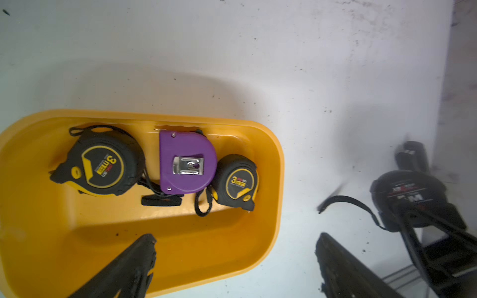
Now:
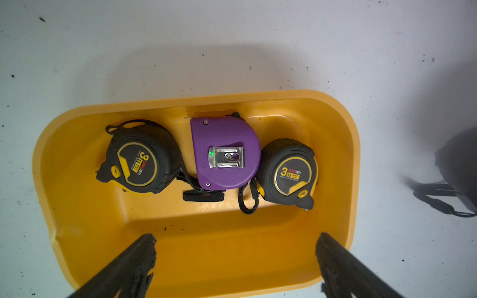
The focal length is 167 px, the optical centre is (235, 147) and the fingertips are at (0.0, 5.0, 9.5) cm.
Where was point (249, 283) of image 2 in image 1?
[200, 274]
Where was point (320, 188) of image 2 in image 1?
[259, 194]
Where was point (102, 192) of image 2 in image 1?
[52, 193]
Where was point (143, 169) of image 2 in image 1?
[108, 171]
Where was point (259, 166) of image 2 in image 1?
[215, 174]
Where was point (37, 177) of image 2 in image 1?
out of view
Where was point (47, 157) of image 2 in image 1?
[4, 153]
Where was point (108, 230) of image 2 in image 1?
[52, 236]
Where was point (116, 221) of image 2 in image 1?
[62, 226]
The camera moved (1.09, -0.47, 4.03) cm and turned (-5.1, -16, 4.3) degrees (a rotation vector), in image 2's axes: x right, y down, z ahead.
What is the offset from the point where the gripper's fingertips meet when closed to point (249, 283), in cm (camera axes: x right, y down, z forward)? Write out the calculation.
In image 1: (200, 274)
Lens distortion: small
Without the rotation = (200, 274) rotated by (5.1, 16, -4.3) degrees = (256, 251)
Parallax in y = 251 - 283 = -32 px
Pixels from centre = 251 - 147 = 104 px
Depth = (focal length × move down - pixels from centre × move ahead) / parallax = (167 × (-0.47) - 104 × 4.03) / (-32) = (-78.49 - 419.12) / (-32) = -497.61 / (-32) = 15.6 cm
Right of the camera ≈ 1.3 cm
Down from the camera ≈ 11.9 cm
Offset = (right, down, depth) - fingertips = (1.3, 11.9, 15.6) - (0.0, 5.0, 9.5) = (1.3, 6.9, 6.1) cm
Between the fingers? no
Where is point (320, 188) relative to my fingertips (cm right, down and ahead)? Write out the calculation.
In image 1: (259, 194)
Lens distortion: small, but non-square pixels can throw off triangulation
Estimated depth ≈ 17.6 cm
Right of the camera ≈ 9.0 cm
Down from the camera ≈ 4.0 cm
Offset = (right, down, depth) - fingertips = (9.0, 4.0, 17.6) - (0.0, 5.0, 9.5) = (9.0, -1.0, 8.1) cm
Between the fingers? no
